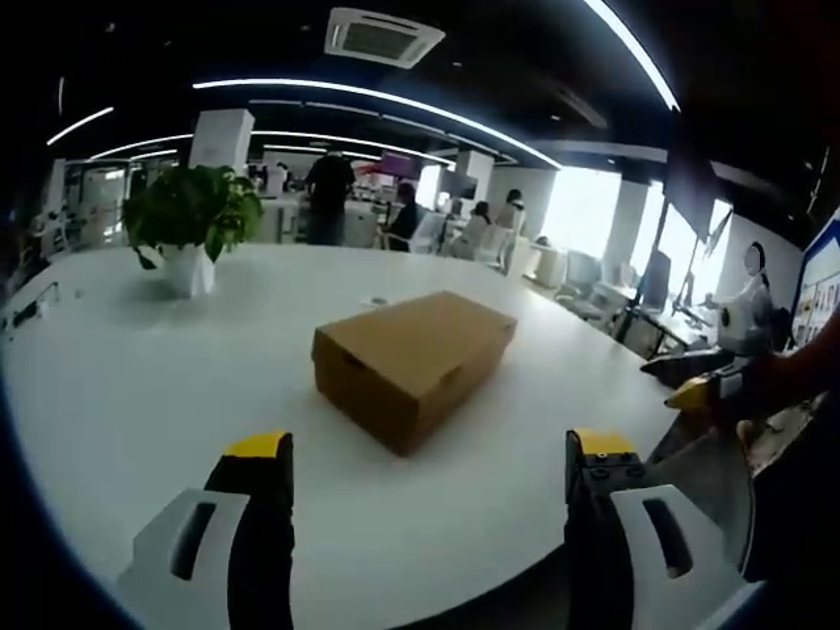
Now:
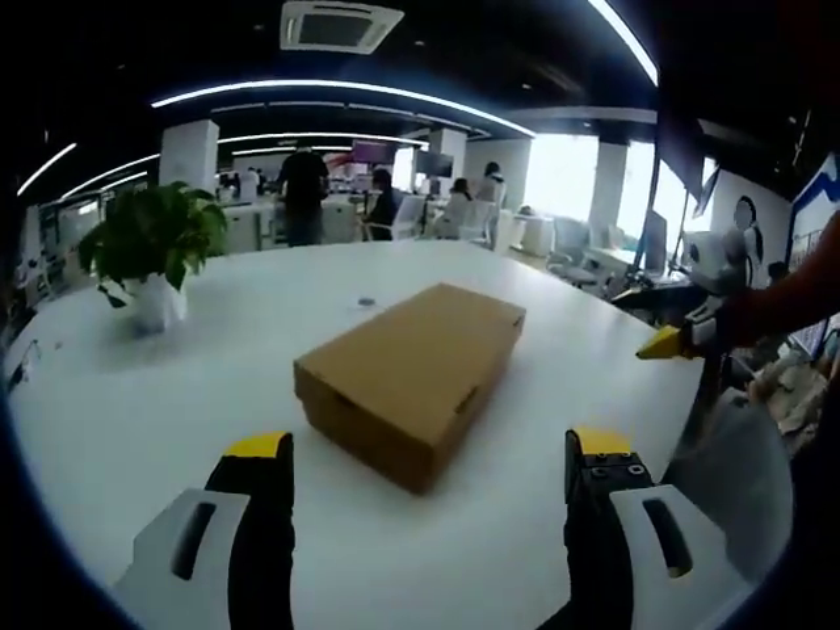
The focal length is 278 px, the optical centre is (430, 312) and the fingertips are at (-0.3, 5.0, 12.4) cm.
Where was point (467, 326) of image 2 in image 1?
[463, 324]
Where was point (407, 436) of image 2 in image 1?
[399, 390]
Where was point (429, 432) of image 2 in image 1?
[418, 389]
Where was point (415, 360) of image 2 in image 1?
[414, 340]
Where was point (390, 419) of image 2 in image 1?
[388, 377]
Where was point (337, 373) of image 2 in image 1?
[349, 340]
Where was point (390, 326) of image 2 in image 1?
[398, 314]
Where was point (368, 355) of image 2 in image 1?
[376, 331]
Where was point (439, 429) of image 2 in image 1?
[426, 388]
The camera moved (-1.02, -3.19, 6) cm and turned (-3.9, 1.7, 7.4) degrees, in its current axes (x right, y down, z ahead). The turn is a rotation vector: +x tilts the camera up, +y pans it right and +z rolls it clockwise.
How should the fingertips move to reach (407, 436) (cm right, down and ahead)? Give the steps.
In image 1: (399, 390)
Lens distortion: too large to triangulate
Depth ≈ 18.7 cm
Right of the camera ≈ -1.7 cm
Down from the camera ≈ 9.0 cm
Offset = (right, down, depth) − fingertips = (-1.7, 9.0, 18.7) − (-0.3, 5.0, 12.4) = (-1.4, 4.0, 6.3) cm
Would closing now pinch that exact spot? no
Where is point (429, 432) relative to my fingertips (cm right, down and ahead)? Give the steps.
In image 1: (418, 389)
Lens distortion: too large to triangulate
Depth ≈ 18.8 cm
Right of the camera ≈ 0.0 cm
Down from the camera ≈ 8.7 cm
Offset = (right, down, depth) − fingertips = (0.0, 8.7, 18.8) − (-0.3, 5.0, 12.4) = (0.3, 3.7, 6.4) cm
Would closing now pinch that exact spot? no
